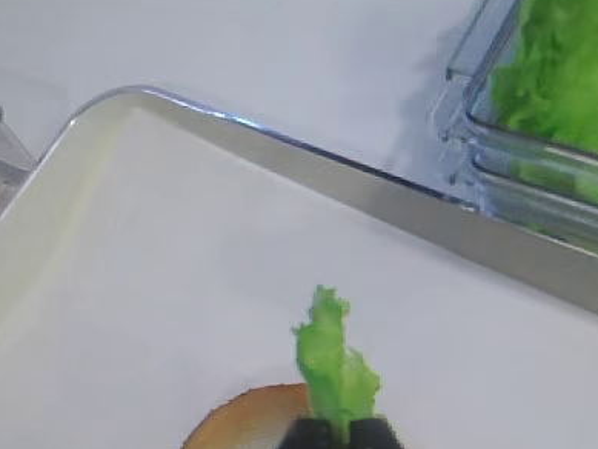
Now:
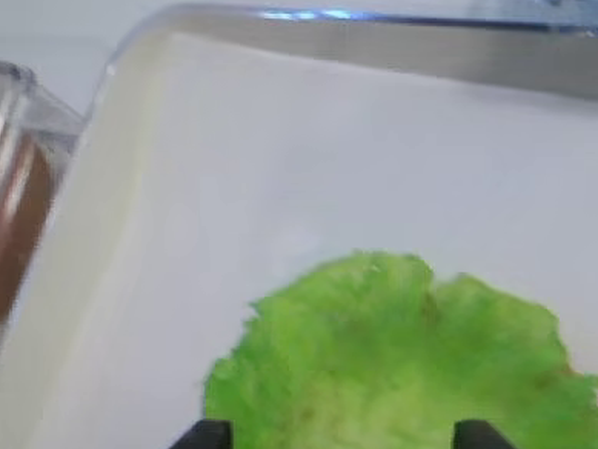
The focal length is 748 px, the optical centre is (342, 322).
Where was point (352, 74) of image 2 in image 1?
[283, 185]
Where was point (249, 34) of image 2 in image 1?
[203, 130]
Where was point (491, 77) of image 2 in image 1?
[394, 219]
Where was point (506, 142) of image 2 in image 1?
[396, 271]
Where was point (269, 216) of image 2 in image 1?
[188, 283]
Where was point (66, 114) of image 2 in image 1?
[21, 153]
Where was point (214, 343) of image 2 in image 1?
[112, 384]
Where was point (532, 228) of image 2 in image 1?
[404, 344]
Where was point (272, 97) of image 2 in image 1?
[211, 185]
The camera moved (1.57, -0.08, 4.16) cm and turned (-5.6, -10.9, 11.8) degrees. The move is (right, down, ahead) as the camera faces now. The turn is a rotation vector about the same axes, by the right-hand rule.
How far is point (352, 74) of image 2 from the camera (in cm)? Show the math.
Match in image 1: (283, 185)
Lens distortion: small
Corrected for the turn = (283, 185) rotated by (5.6, 10.9, -11.8) degrees = (390, 109)
Shift in x = 390 − 352 = 38 px
Pixels from centre = 390 − 342 = 48 px
Depth = (focal length × move right − pixels from centre × move ahead) / shift = (748 × 1.57 − 48 × 4.16) / 38 = (1174.36 − 199.68) / 38 = 974.68 / 38 = 25.6 cm
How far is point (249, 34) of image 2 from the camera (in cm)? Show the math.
Match in image 1: (203, 130)
Lens distortion: small
Corrected for the turn = (203, 130) rotated by (5.6, 10.9, -11.8) degrees = (300, 74)
Shift in x = 300 − 249 = 51 px
Pixels from centre = 300 − 342 = -42 px
Depth = (focal length × move right − pixels from centre × move ahead) / shift = (748 × 1.57 − (-42) × 4.16) / 51 = (1174.36 − (-174.72)) / 51 = 1349.08 / 51 = 26.5 cm
